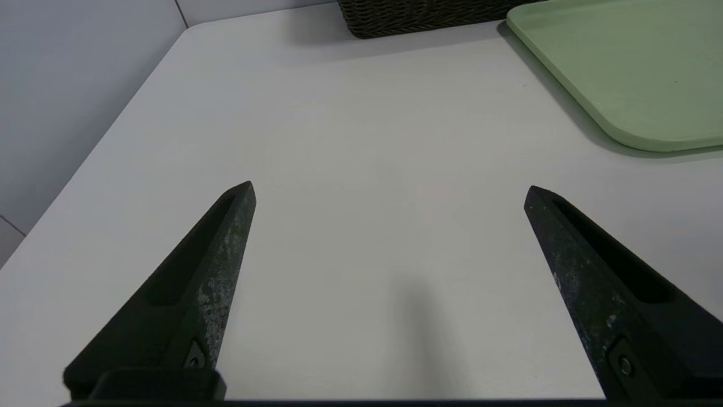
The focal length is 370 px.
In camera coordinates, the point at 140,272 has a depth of 22.7 centimetres.
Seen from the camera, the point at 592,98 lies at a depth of 29.0 centimetres.
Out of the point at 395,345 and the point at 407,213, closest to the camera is the point at 395,345.
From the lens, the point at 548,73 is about 32.7 centimetres away.
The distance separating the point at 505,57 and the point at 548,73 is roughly 5.1 centimetres.
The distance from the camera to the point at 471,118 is 29.6 centimetres.
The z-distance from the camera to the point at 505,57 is 36.1 centimetres.
